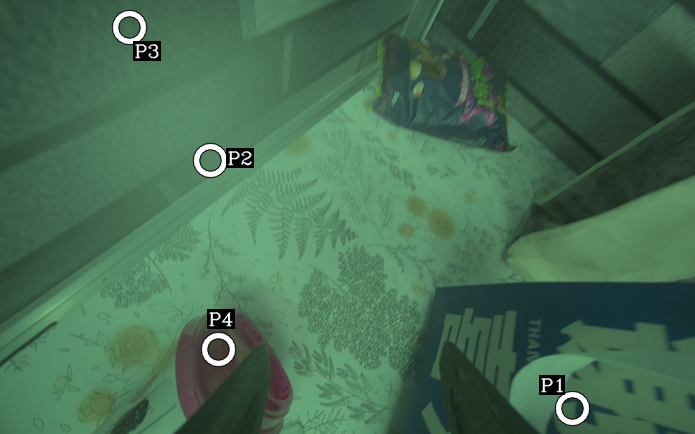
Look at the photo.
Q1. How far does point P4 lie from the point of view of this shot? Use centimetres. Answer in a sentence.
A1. The photo places point P4 at a depth of 14.6 centimeters.

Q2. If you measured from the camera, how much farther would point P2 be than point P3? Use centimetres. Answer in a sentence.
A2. In this image, point P2 is behind point P3 by roughly 13.5 centimeters.

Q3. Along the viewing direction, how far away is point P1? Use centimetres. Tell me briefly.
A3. From the lens, point P1 is about 13.1 centimeters away.

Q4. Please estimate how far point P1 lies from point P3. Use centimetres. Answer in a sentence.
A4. The Euclidean distance from point P1 to point P3 measures 31.8 centimeters.

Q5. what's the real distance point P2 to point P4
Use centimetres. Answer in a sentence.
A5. Between point P2 and point P4, the distance is 20.3 centimeters.

